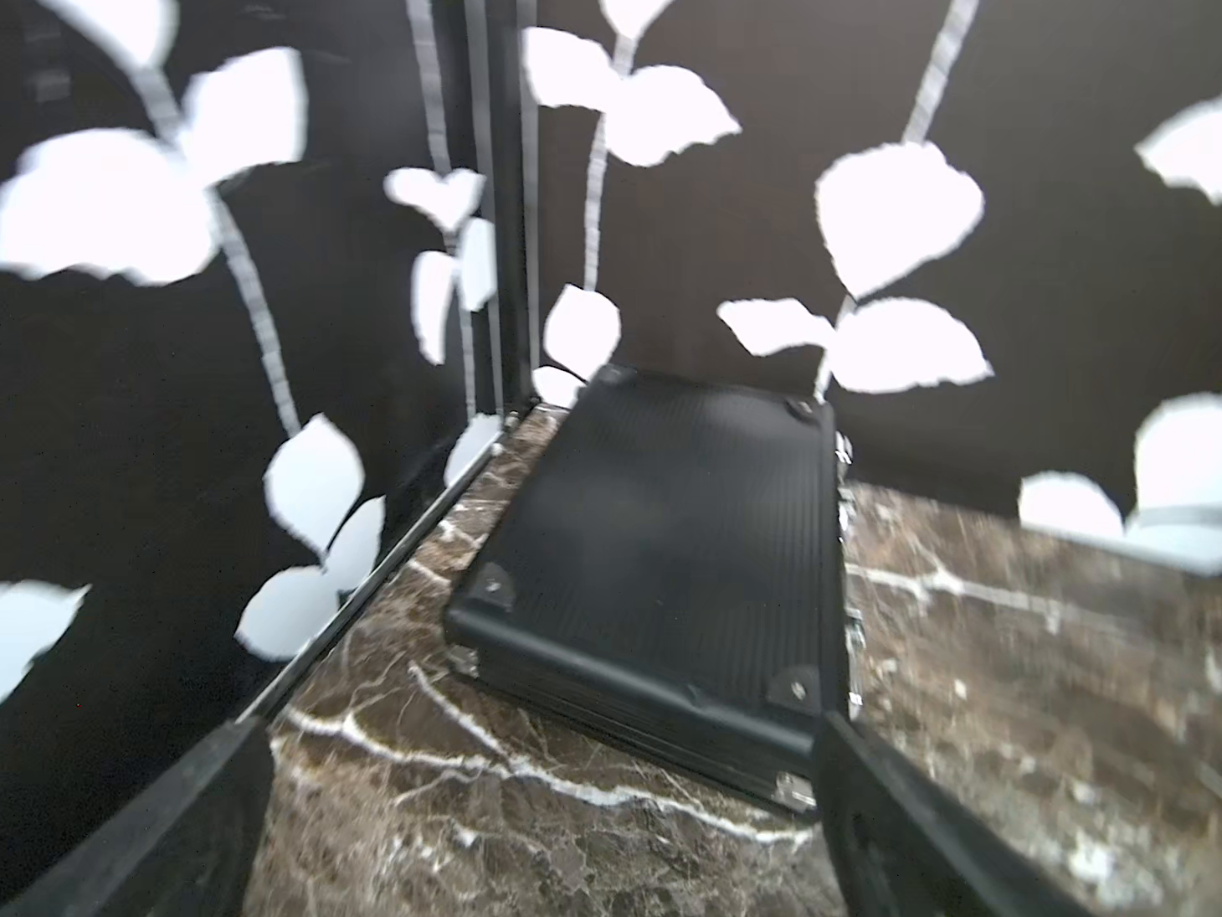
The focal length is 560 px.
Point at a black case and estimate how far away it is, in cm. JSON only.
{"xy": [643, 607], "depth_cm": 30.4}
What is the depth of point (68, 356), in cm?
24.8
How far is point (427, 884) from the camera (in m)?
0.255
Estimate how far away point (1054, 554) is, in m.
0.423
